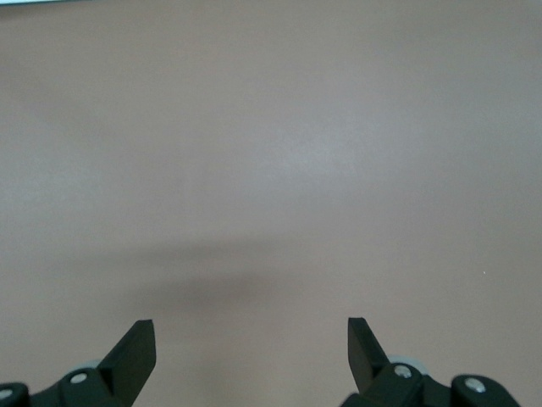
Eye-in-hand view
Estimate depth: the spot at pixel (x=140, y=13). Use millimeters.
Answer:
That's 624 millimeters.
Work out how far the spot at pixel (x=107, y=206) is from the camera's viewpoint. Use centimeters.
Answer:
Roughly 64.3 centimeters from the viewpoint.
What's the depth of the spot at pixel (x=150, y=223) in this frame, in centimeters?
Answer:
Around 64.4 centimeters.
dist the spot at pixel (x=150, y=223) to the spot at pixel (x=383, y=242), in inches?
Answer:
Somewhere around 18.0 inches.
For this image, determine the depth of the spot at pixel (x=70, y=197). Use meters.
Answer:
Depth: 0.644 meters.
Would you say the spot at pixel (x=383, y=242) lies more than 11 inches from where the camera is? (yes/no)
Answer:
yes
